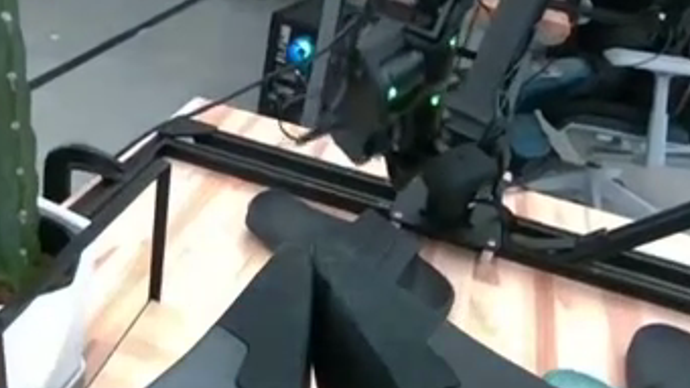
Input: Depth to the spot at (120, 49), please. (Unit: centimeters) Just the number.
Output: 355.5
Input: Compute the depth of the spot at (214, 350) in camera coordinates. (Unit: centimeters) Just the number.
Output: 6.7
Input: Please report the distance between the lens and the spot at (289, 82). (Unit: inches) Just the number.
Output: 112.6
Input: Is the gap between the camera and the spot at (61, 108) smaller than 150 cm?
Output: nope
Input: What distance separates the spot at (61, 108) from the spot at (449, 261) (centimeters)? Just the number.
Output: 251.2
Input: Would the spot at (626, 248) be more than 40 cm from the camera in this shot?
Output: yep
